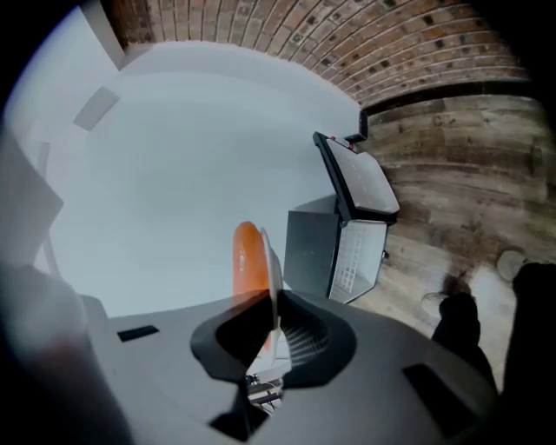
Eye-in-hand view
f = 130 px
[request] Is it more than 77 centimeters from the camera to pixel (186, 265)? Reply YES or NO.
[reply] NO.
[request] I want to know how far pixel (318, 160) is from the camera. Use centimetres.
[reply] 72.5 centimeters.
[request] Tell me whether pixel (268, 189) is closer to the camera than pixel (316, 266). Reply YES or NO.
[reply] NO.
[request] What is the distance between the camera and pixel (313, 245) in centimetres?
[reply] 51.7 centimeters.
[request] Tell me the distance from the viewpoint to pixel (278, 149). Use centimetres.
[reply] 62.1 centimeters.
[request] How far is it from pixel (268, 189) over to pixel (158, 221) in centimetres?
[reply] 54.0 centimeters.
[request] Find the distance between pixel (158, 221) and the camera. Use centimetres.
[reply] 46.5 centimeters.
